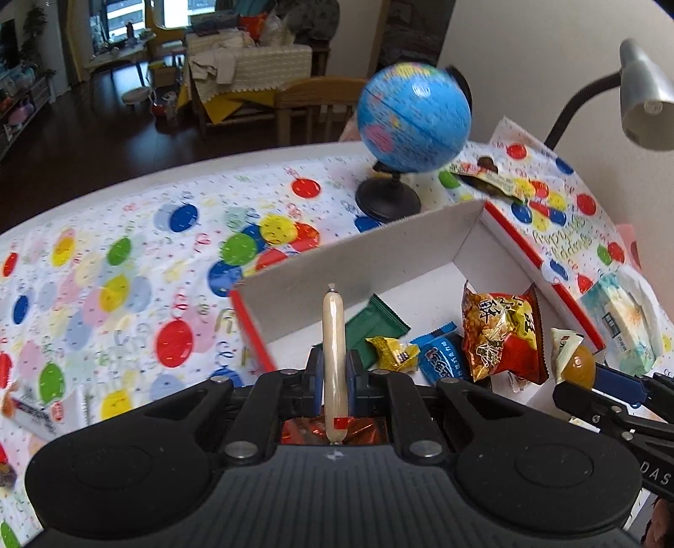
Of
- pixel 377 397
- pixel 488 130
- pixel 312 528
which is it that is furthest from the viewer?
pixel 488 130

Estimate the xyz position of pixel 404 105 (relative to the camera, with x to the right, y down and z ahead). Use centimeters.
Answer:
(7.1, -17.7, 27.8)

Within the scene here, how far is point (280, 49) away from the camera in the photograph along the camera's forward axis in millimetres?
1406

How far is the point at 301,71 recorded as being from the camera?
5.027 feet

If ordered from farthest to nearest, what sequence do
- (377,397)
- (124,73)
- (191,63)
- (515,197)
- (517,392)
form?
1. (124,73)
2. (191,63)
3. (515,197)
4. (517,392)
5. (377,397)

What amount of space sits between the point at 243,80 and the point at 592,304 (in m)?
1.836

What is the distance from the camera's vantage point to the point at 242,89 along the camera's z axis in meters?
1.510

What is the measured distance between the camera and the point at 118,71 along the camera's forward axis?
251.2cm

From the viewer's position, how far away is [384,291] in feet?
1.136

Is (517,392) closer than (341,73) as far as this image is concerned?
Yes

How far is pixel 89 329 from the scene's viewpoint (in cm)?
27.0

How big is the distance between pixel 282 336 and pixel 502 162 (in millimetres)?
544

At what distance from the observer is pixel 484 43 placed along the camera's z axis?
0.677m

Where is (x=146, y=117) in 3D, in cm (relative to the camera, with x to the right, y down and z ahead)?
(-148.4, -129.7, 192.7)

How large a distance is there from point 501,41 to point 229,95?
58.32 inches

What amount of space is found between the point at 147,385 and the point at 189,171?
330 millimetres

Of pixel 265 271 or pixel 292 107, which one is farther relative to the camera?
pixel 292 107

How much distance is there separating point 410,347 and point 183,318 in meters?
0.224

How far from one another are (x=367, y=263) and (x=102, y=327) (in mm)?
290

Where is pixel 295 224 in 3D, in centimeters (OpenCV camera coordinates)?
(-4.9, -7.1, 39.2)

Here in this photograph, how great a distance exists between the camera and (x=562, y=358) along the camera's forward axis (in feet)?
0.532

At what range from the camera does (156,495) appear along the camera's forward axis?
4.0 cm

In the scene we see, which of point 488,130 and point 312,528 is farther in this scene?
point 488,130
